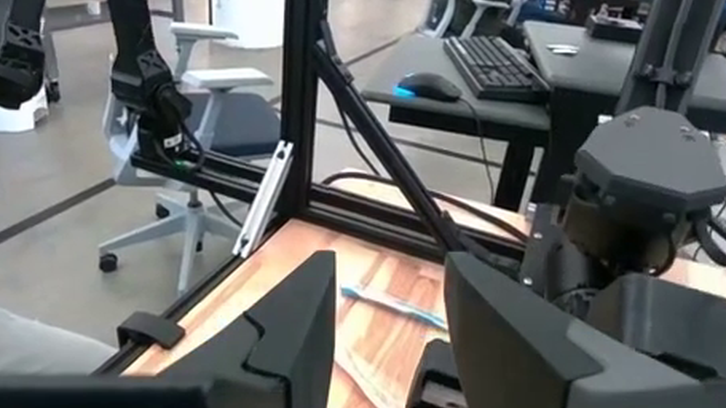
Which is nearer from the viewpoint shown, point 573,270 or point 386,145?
point 573,270

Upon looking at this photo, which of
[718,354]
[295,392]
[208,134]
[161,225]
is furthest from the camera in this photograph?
[161,225]

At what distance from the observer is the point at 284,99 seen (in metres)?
0.612

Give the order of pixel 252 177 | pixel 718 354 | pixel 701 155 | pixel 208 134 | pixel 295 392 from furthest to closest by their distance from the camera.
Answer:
pixel 208 134
pixel 252 177
pixel 701 155
pixel 718 354
pixel 295 392

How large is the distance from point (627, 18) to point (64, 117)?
9.015 feet

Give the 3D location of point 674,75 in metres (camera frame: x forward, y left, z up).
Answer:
(0.337, -0.201, 0.083)

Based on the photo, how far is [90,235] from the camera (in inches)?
74.00

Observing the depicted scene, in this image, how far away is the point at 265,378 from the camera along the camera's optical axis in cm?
5.8

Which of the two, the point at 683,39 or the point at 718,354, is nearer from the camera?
the point at 718,354

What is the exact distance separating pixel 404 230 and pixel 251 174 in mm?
239

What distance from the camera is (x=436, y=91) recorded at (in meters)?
0.968

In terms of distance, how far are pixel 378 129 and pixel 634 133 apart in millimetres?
355

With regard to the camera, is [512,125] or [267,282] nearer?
[267,282]

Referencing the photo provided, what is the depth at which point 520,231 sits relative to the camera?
700 mm

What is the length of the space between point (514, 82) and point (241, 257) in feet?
2.217

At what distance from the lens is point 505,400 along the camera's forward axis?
0.076m

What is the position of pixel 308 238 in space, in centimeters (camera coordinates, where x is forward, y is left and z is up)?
(65.4, 7.0, -4.3)

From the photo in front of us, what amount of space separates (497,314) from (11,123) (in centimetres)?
307.1

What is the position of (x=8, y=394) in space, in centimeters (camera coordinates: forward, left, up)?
(3.4, 2.4, -1.3)

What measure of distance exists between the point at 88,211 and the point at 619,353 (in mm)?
2250

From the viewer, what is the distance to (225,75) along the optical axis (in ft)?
4.415

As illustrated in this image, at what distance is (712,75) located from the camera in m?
1.006

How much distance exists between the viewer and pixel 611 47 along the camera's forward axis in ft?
3.834
